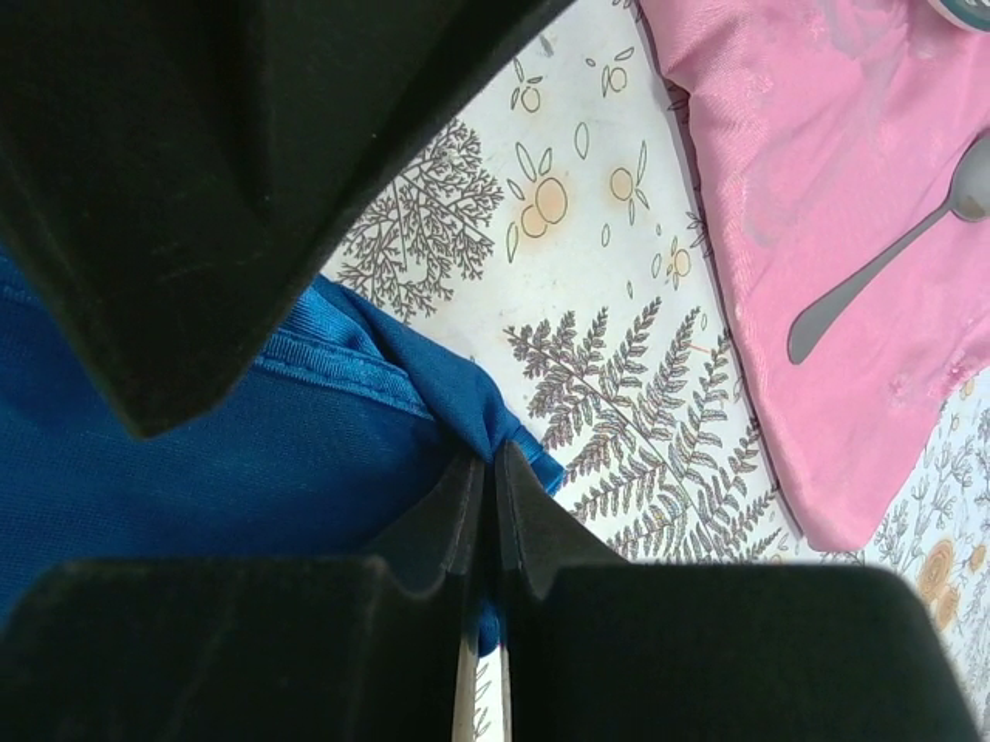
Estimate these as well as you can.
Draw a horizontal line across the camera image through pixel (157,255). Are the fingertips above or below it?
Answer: below
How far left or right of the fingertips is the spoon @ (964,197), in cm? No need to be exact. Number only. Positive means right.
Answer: 20
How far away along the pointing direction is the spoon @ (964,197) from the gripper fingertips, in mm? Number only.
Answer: 138
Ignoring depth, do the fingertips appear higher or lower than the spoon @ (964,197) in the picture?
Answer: lower
